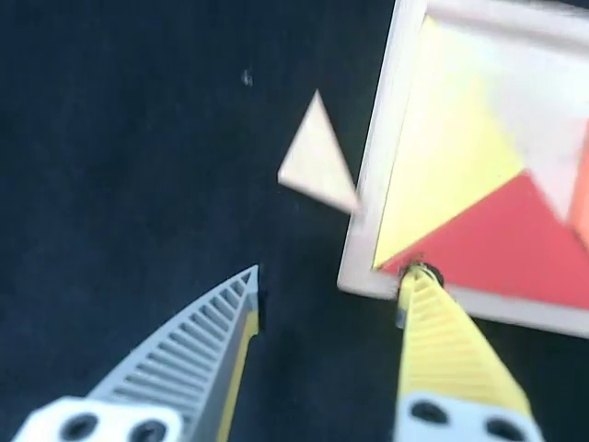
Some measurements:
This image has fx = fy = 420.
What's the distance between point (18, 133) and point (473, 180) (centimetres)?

roughly 17.0 cm

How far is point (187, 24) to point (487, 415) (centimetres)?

roughly 15.3 cm

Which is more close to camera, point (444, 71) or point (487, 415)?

point (487, 415)

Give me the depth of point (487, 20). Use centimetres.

roughly 15.8 cm

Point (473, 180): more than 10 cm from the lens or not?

yes

